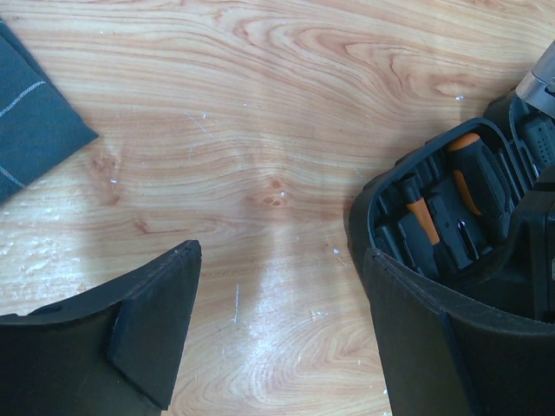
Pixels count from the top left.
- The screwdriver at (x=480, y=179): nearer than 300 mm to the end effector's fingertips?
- yes
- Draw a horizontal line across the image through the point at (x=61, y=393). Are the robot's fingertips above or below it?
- above
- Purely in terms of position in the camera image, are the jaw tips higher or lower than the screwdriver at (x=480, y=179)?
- lower
